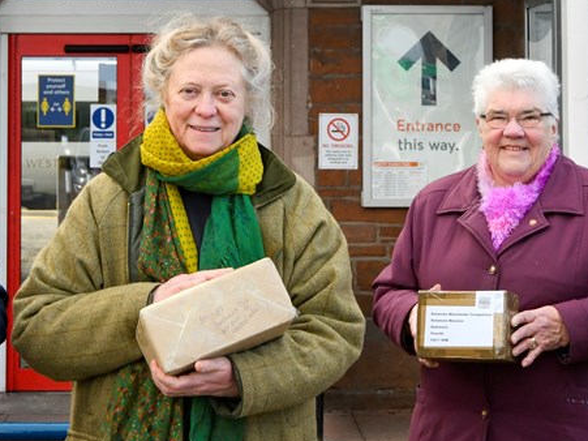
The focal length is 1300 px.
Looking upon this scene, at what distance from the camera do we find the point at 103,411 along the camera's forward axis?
9.19 feet

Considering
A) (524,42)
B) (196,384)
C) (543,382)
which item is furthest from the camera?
(524,42)

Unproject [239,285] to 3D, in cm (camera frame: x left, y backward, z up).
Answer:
(11, -256, -13)

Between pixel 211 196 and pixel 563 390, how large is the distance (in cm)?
100

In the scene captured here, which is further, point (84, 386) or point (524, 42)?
point (524, 42)

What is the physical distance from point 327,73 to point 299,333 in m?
5.13

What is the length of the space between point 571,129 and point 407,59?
1935 millimetres

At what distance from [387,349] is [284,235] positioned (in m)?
4.99

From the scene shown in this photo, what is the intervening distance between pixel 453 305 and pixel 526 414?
0.35 metres

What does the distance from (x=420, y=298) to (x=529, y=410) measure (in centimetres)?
39

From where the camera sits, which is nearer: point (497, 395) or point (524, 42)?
point (497, 395)

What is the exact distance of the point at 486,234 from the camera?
3.23 meters

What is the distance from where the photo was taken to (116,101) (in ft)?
26.1

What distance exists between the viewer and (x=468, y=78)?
306 inches

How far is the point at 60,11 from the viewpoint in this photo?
7.91 m

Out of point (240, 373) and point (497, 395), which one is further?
point (497, 395)

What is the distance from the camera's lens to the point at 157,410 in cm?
274

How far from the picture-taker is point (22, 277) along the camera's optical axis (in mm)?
7992

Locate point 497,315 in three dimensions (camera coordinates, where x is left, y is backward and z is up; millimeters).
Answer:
(-465, -2971, -215)

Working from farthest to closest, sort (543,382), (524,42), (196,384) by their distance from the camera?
(524,42), (543,382), (196,384)

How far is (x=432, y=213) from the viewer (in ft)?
11.2

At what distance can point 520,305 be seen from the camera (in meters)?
3.15

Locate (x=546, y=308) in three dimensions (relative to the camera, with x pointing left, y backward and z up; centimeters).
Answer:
(-59, -304, -21)
